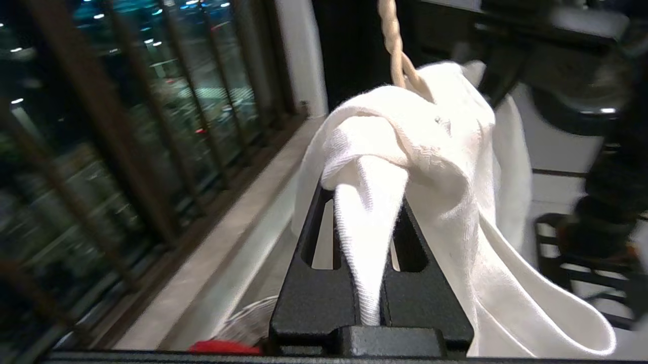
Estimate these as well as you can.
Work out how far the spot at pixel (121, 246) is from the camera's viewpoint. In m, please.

Estimated at 0.75 m.

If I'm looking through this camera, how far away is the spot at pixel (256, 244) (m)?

About 1.03 m from the camera.

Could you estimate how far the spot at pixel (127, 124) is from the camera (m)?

Roughly 0.70 m from the viewpoint.

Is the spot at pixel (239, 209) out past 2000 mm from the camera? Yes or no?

no

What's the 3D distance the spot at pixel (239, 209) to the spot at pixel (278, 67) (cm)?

The distance is about 56 cm.

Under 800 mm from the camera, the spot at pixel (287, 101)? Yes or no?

no

